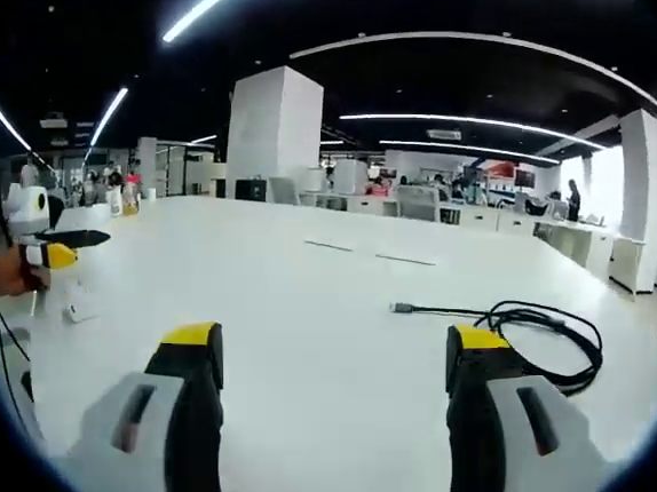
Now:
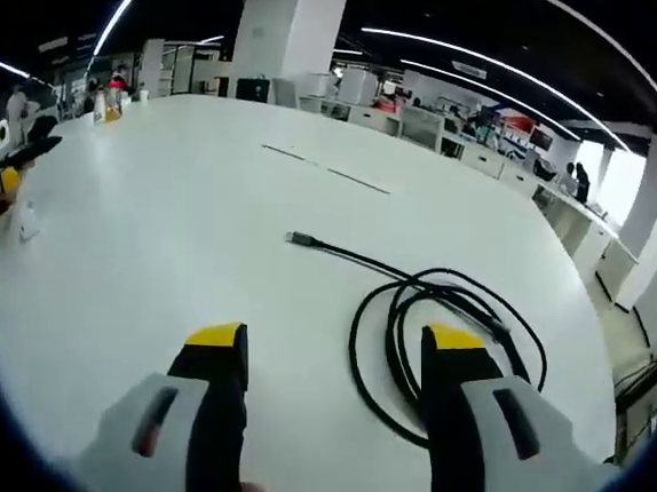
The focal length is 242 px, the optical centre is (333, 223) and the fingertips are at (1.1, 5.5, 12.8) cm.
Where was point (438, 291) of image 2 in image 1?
[509, 315]
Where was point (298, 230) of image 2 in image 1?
[397, 302]
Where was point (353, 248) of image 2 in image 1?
[440, 306]
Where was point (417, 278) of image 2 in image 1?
[492, 312]
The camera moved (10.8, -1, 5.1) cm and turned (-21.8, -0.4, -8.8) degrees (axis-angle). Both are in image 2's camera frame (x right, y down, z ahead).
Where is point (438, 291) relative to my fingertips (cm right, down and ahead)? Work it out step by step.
In image 1: (509, 315)
Lens distortion: too large to triangulate
Depth ≈ 20.2 cm
Right of the camera ≈ 9.7 cm
Down from the camera ≈ 6.2 cm
From the fingertips = (right, down, depth) - fingertips = (9.7, 6.2, 20.2) - (1.1, 5.5, 12.8) = (8.6, 0.7, 7.4) cm
Would closing now pinch that exact spot? no
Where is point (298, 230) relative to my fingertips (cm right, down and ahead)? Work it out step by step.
In image 1: (397, 302)
Lens distortion: small
With the camera's turn undone = (397, 302) rotated by (21.8, 0.4, 8.8) degrees = (390, 216)
Shift in x = 390 - 298 = 92 px
Pixels from centre = 390 - 333 = 57 px
Depth = (focal length * move right - pixels from centre * move ahead) / shift = (242 * 10.8 - 57 * 5.1) / 92 = (2613.6 - 290.7) / 92 = 2322.9 / 92 = 25.2 cm
Right of the camera = (x - centre x) * depth / focal length = (298 - 333) * 25.2 / 242 = -3.6 cm
Down from the camera = (y - centre y) * depth / focal length = (230 - 223) * 25.2 / 242 = 0.7 cm
From the fingertips = (right, down, depth) - fingertips = (-3.6, 0.7, 25.2) - (1.1, 5.5, 12.8) = (-4.7, -4.8, 12.4) cm
Would closing now pinch that exact spot? no
